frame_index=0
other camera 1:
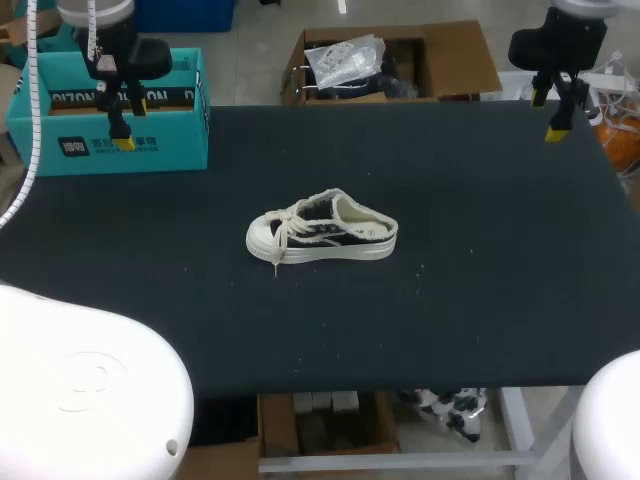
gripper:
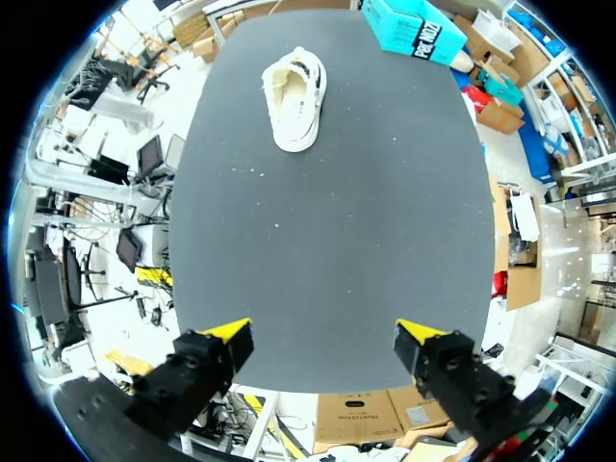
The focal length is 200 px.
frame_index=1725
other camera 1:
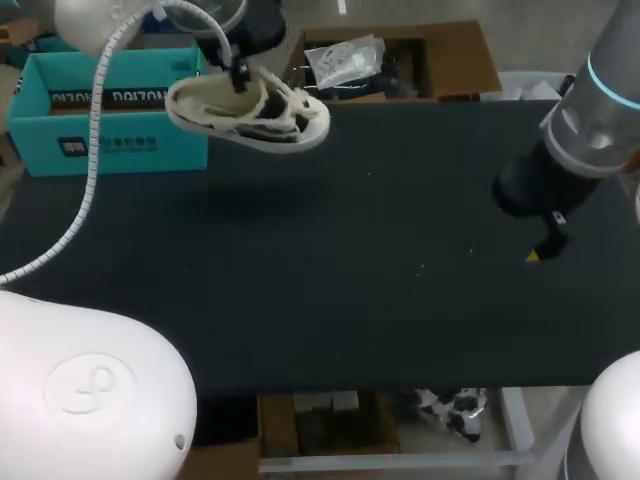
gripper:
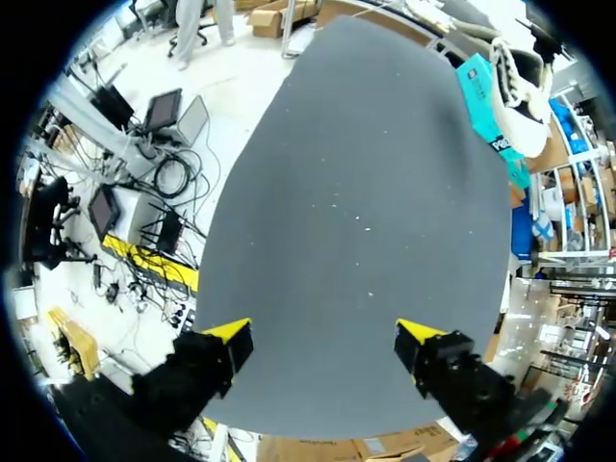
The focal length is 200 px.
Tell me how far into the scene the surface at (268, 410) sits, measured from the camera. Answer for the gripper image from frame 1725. 25.1 cm
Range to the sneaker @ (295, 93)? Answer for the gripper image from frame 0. 30.5 cm
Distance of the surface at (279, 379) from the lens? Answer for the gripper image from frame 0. 32.7 cm
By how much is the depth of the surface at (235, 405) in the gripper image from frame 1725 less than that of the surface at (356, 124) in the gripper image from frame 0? 8.9 cm
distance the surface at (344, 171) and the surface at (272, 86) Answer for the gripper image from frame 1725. 110.2 cm
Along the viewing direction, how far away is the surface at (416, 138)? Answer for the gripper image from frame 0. 32.6 cm
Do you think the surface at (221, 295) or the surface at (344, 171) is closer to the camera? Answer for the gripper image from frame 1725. The surface at (221, 295)
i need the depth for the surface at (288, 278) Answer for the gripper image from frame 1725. 26.9 cm
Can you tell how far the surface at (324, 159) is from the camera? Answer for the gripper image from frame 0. 32.9 cm
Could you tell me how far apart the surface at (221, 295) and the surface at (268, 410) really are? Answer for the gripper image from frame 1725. 21.7 cm
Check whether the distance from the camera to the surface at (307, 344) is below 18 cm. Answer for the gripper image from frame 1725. Nope
